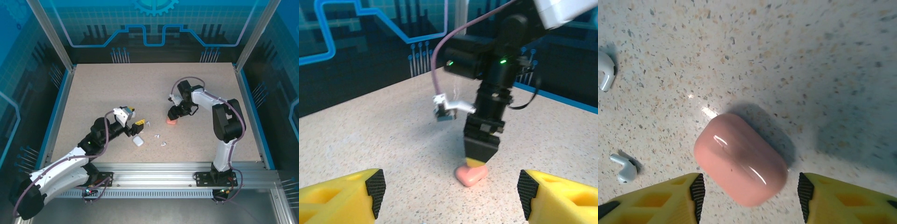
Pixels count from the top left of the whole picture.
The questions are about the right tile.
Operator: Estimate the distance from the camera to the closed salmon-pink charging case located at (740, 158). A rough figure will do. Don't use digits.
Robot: ten centimetres
